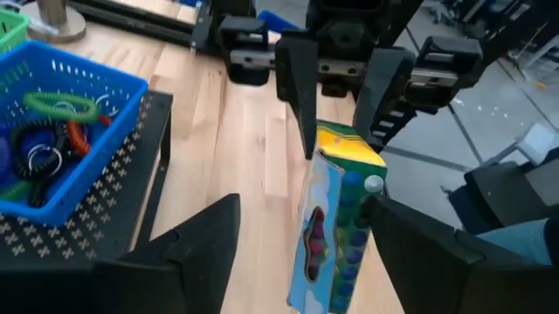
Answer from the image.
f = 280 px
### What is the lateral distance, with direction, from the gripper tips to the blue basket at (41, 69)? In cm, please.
left by 24.3

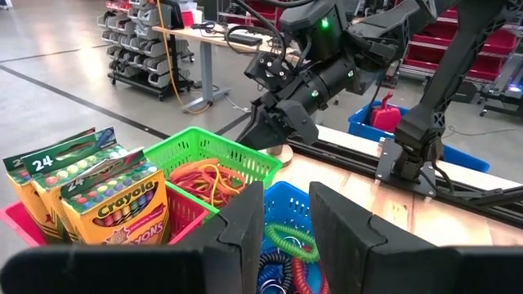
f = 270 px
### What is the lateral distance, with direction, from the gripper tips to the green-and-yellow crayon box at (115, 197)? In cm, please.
left by 12.7

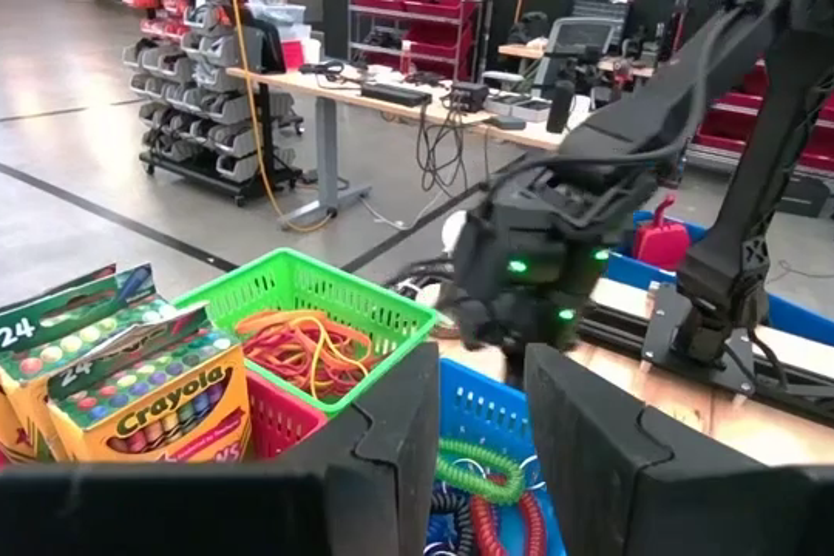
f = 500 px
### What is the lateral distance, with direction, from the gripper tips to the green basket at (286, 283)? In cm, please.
left by 13.5

